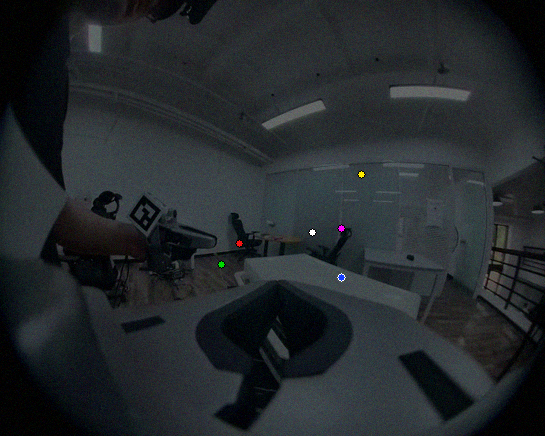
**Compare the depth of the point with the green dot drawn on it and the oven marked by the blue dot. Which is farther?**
The point with the green dot drawn on it.

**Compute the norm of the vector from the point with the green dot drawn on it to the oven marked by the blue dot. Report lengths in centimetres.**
About 272 centimetres.

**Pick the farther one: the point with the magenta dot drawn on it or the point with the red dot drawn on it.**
The point with the red dot drawn on it.

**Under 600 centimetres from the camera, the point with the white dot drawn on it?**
Yes.

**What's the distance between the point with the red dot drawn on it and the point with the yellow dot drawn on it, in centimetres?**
About 315 centimetres.

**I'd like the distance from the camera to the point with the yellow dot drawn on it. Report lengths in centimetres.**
About 224 centimetres.

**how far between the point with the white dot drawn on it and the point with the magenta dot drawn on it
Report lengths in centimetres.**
About 66 centimetres.

